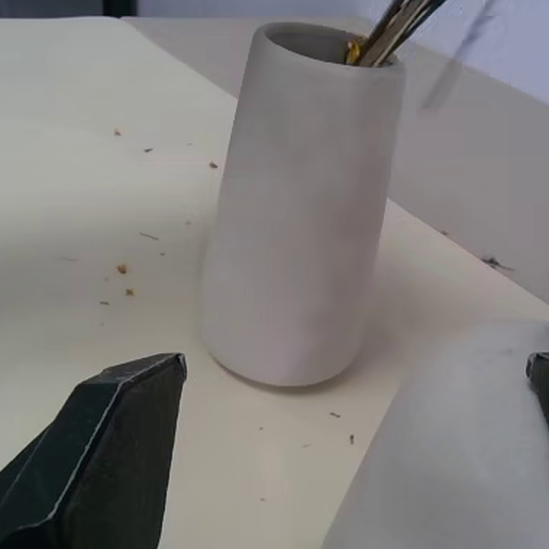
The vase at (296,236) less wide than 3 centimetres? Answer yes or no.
no

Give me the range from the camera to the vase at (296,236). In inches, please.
8.8 inches

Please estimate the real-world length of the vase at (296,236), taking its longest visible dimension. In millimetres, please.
148 millimetres

